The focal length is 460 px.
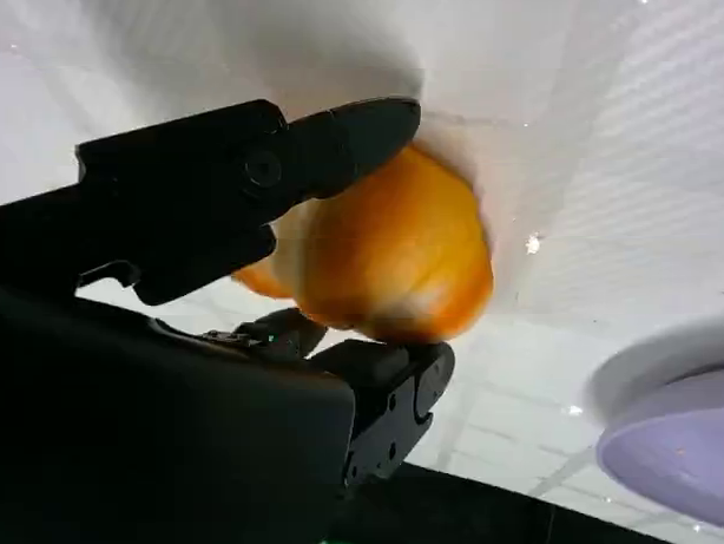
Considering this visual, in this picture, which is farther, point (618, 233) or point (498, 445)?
point (498, 445)

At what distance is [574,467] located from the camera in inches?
12.44

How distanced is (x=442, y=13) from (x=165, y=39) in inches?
3.08

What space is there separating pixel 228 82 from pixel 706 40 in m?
0.113

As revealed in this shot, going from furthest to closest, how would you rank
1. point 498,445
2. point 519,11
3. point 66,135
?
1. point 498,445
2. point 66,135
3. point 519,11

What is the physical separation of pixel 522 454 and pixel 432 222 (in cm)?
27.7

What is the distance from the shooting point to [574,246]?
0.141m

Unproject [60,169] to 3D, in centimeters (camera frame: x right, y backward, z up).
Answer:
(-13.6, -20.9, 4.7)

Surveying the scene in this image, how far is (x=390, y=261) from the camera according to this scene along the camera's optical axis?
109mm

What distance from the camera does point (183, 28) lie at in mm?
123

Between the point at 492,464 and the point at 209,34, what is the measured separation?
1.179ft

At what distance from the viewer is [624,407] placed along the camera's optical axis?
0.711 feet

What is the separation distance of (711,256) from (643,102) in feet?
0.185

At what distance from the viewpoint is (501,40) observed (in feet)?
0.322

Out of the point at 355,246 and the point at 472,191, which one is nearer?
the point at 355,246

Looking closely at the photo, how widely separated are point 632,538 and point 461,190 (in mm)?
717

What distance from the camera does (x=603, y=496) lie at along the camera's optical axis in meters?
0.360

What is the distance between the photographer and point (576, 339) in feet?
0.603

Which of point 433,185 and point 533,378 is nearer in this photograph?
point 433,185

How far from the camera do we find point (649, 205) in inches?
4.71

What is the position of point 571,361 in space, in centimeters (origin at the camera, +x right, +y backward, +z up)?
(9.1, -19.9, -3.9)

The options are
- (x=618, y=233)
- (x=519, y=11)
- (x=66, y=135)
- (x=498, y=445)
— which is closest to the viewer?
(x=519, y=11)

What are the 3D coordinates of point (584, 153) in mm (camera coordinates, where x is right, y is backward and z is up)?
(55, -113, 29)
